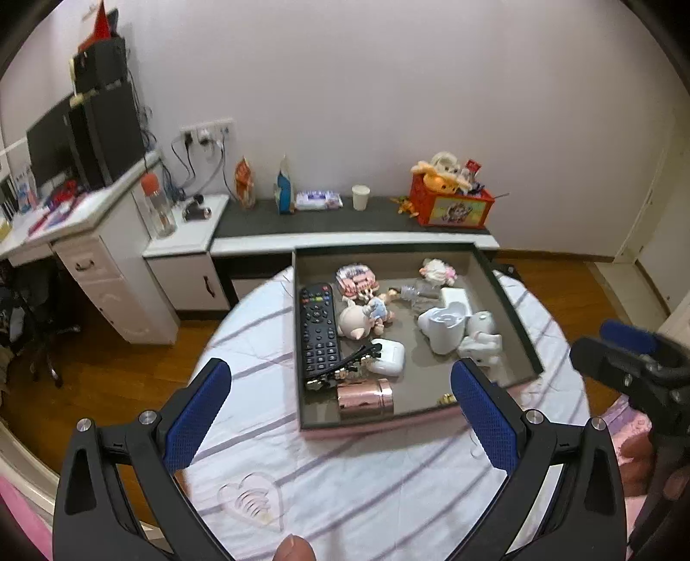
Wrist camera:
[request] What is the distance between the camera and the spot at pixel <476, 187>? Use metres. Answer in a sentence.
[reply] The z-distance from the camera to the spot at pixel <476, 187> is 1.008m.
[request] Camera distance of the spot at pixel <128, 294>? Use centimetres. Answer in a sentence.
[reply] The depth of the spot at pixel <128, 294> is 76.8cm.
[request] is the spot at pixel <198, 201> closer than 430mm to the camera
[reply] no
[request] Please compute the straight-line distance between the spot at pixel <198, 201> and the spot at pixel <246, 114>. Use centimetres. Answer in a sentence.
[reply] The vector from the spot at pixel <198, 201> to the spot at pixel <246, 114> has a length of 42.9cm.
